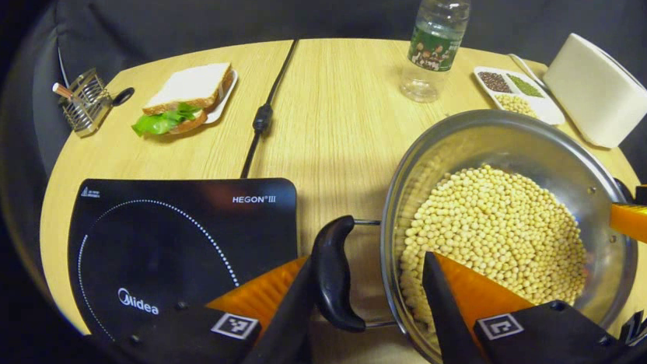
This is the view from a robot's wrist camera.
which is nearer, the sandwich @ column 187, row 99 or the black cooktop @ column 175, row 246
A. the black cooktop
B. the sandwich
A. the black cooktop
